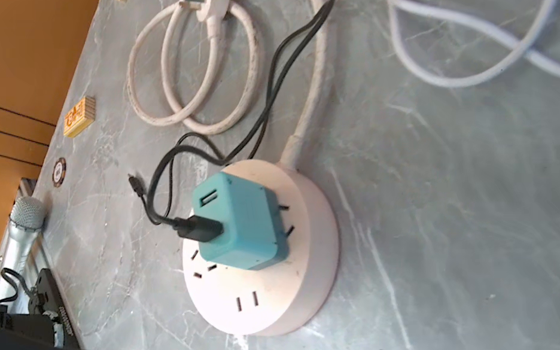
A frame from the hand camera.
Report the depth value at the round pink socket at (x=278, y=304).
approx. 22.2 cm

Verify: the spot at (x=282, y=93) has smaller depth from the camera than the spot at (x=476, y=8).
no

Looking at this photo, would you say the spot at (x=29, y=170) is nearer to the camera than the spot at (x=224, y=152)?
no

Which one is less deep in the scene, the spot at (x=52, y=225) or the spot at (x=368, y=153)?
the spot at (x=368, y=153)

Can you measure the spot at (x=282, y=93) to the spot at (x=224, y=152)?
approx. 5.9 cm

